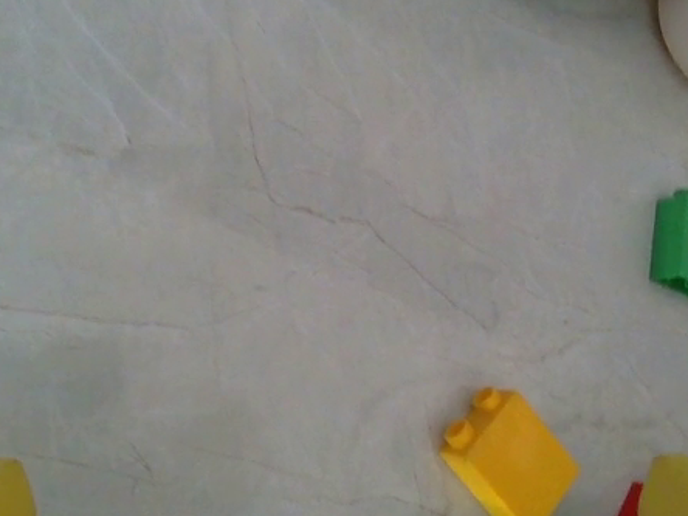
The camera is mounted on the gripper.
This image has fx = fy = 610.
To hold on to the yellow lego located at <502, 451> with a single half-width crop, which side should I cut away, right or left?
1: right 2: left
2

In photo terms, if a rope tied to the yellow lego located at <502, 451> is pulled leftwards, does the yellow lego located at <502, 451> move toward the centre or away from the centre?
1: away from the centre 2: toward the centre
2

